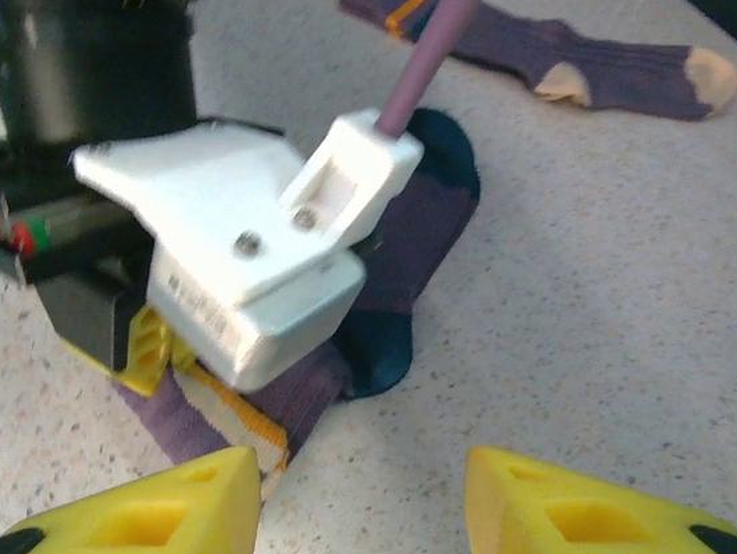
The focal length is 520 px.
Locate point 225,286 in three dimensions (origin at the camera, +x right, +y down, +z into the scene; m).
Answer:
(-0.031, 0.002, 0.113)

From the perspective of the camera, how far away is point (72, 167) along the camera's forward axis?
0.460 ft

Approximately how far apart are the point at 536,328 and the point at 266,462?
0.557 ft

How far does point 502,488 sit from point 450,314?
21.8cm

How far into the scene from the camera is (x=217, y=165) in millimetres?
138

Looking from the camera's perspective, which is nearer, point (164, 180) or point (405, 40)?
point (164, 180)

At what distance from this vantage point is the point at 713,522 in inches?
2.54

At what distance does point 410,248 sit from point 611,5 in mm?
378

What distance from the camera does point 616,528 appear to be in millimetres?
70

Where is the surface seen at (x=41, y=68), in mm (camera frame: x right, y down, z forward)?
(-85, -55, 133)

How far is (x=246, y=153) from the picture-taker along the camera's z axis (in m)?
0.145

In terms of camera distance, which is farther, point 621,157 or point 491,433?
point 621,157

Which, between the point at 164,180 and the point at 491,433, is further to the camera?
the point at 491,433

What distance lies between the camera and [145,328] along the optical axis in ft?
0.572

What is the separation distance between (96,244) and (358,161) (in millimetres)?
75

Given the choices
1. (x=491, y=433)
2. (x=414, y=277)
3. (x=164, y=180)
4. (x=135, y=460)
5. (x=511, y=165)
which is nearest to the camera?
(x=164, y=180)

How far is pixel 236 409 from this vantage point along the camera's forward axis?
0.211m

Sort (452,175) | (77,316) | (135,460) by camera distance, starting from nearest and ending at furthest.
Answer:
(77,316)
(135,460)
(452,175)

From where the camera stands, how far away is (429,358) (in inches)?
10.74

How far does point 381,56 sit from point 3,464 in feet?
1.126

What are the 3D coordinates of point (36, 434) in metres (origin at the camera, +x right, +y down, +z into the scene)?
(-0.142, 0.067, 0.216)

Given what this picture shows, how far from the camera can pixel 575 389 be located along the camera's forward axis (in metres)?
0.281

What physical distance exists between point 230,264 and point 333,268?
0.026 meters
